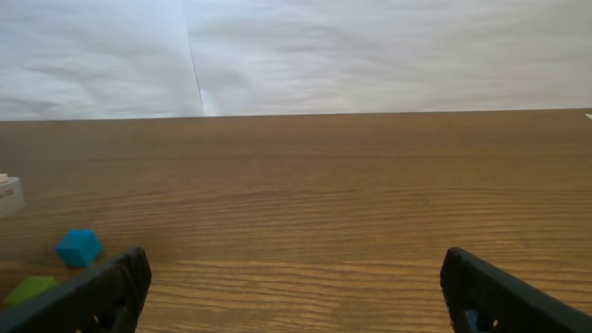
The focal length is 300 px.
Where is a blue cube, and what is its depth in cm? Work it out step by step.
Position in the image: (79, 248)
Endpoints: (65, 236), (93, 260)
Apparent size = sqrt((93 - 65)**2 + (260 - 236)**2) = 37 px
Actual size ~ 3.7 cm
Depth = focal length * actual size / apparent size = 300 * 3.7 / 37 = 30.0 cm
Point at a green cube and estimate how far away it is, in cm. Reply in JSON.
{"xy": [35, 283], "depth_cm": 26.5}
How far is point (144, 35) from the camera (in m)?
0.56
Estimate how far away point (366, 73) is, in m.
0.58
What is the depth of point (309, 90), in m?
0.60
